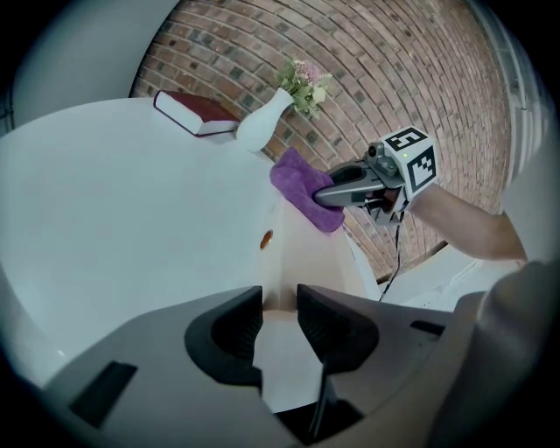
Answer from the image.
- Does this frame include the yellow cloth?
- no
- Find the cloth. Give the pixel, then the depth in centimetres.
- (302, 187), 20.2 centimetres
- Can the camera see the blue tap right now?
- no
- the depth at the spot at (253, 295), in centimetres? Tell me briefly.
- Maybe 8.5 centimetres.
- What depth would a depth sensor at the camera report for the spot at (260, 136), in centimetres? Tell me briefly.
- Somewhere near 36.2 centimetres.
